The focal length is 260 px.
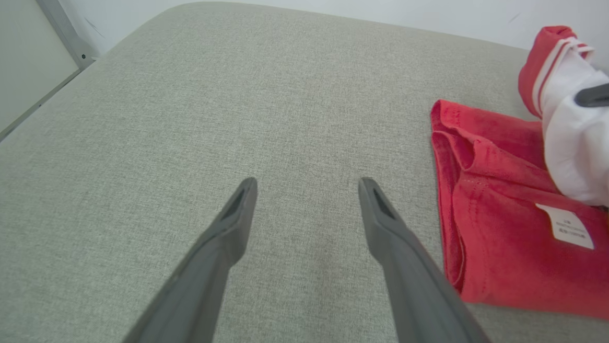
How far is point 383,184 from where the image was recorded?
0.617 ft

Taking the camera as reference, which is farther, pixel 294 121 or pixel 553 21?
pixel 553 21

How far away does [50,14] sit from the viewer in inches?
21.73

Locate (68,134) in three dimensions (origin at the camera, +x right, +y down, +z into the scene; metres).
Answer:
(-0.204, -0.031, 0.210)

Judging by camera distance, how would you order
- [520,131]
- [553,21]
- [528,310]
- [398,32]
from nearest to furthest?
[528,310] < [520,131] < [398,32] < [553,21]

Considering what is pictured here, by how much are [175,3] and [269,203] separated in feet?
2.04

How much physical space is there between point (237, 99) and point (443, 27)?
50.7 centimetres

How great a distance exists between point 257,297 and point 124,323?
76 mm

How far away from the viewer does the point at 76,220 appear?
0.17 meters

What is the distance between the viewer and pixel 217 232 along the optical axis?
0.254 ft

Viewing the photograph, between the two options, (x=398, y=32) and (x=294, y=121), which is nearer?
(x=294, y=121)

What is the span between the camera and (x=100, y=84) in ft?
0.83

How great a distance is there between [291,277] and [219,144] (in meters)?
0.11

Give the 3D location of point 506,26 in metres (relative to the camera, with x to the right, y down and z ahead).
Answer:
(0.413, -0.294, 0.490)

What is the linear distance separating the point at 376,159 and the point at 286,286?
112 mm

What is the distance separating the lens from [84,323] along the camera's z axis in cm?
14.2

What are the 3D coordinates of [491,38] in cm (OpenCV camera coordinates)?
(39.5, -28.0, 51.1)

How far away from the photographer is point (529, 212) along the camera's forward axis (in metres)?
0.16

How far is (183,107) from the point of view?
0.737ft

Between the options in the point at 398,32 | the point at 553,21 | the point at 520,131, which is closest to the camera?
the point at 520,131

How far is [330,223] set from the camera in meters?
0.17

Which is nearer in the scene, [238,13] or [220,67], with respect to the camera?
[220,67]

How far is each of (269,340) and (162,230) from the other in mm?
96
